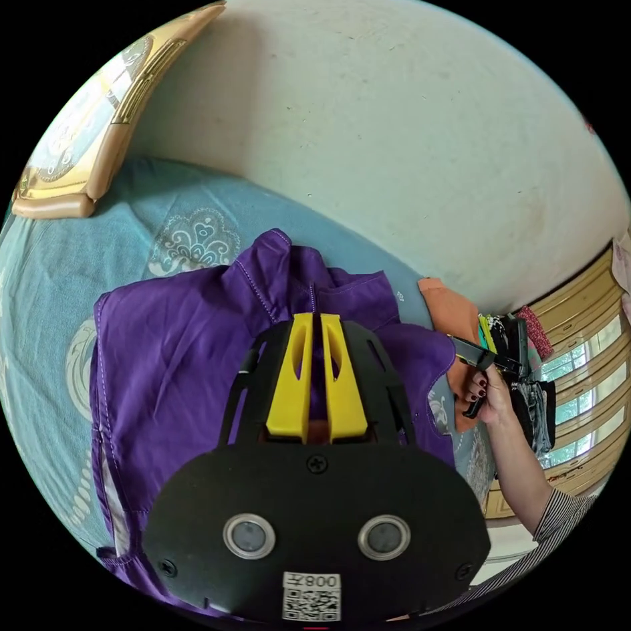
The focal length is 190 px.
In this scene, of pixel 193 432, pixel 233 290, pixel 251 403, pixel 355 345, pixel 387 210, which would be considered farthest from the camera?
pixel 387 210

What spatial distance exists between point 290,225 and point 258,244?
0.136 m

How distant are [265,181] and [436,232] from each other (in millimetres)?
489

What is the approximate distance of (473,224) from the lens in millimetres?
422

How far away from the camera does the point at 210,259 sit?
21.6cm

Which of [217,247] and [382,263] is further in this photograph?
[382,263]

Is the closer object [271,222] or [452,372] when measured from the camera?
[271,222]

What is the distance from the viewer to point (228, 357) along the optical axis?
0.173 metres

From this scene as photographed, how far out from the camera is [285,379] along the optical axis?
7.9 centimetres

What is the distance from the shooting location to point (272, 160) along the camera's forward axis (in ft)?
0.971

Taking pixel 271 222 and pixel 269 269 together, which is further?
pixel 271 222

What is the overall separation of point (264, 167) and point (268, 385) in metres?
0.412

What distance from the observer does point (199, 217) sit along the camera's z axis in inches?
8.98

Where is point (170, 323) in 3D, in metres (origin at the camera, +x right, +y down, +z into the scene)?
(-0.133, 0.006, 0.142)

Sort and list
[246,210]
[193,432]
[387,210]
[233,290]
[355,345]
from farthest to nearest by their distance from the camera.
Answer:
[387,210] → [246,210] → [233,290] → [193,432] → [355,345]

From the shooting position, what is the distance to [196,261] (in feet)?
0.674

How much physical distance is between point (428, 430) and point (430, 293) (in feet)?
1.187

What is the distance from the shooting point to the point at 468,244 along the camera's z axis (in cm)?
49.2

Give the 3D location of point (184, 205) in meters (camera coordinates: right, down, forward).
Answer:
(-0.201, -0.172, 0.220)

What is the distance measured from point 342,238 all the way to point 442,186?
29.8 centimetres

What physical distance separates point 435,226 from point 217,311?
581 millimetres

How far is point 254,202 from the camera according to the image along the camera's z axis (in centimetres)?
29.9

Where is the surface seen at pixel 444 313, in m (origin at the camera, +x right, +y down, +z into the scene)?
(0.362, -0.010, 0.452)
